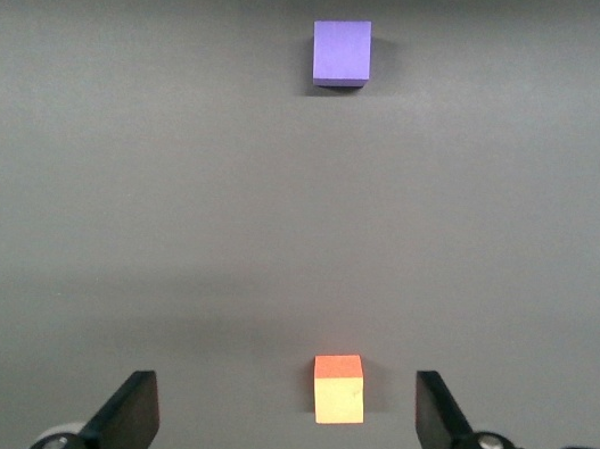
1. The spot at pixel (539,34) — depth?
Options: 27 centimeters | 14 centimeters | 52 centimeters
52 centimeters
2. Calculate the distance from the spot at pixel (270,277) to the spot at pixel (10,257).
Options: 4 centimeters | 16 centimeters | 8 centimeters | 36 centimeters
36 centimeters
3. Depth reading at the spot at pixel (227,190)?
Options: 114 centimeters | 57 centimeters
57 centimeters
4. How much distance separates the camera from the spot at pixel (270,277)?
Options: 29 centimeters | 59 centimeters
59 centimeters
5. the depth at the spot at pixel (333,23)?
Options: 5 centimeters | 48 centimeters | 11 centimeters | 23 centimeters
48 centimeters
